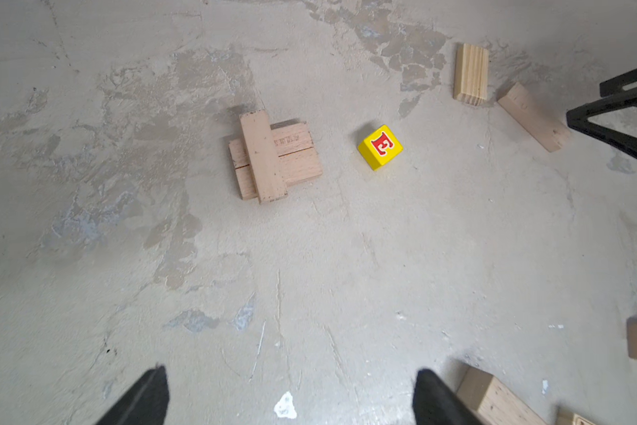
Hey, is the tower at [272, 157] within 100 millimetres of your fingertips right now? Answer yes or no.
=> No
